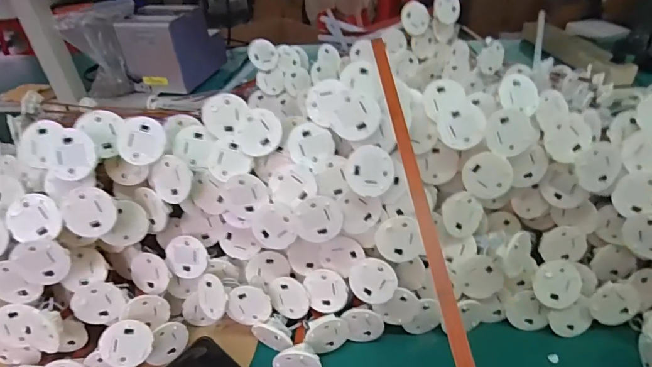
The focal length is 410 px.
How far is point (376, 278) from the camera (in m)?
0.340
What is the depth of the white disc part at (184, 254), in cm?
36.8
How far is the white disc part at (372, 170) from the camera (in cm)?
31.6
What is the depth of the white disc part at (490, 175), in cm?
34.6
